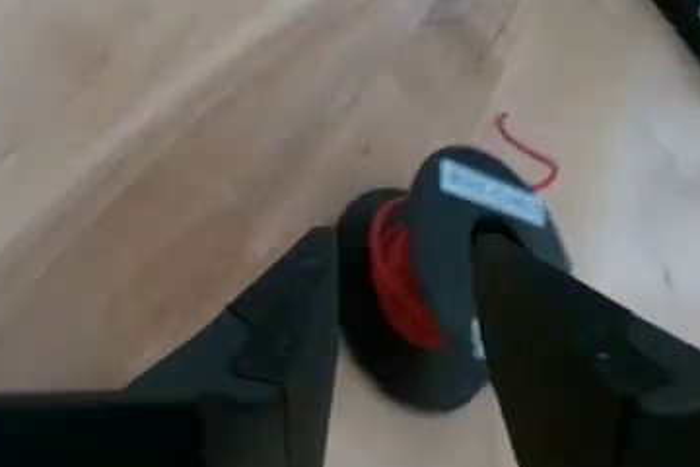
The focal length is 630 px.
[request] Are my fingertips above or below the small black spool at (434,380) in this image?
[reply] above
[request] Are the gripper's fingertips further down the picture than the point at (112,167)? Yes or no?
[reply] yes
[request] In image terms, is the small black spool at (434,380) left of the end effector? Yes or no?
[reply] no
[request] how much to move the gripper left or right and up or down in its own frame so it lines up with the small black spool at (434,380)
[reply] right by 13mm, down by 66mm
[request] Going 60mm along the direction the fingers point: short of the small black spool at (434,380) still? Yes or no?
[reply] no
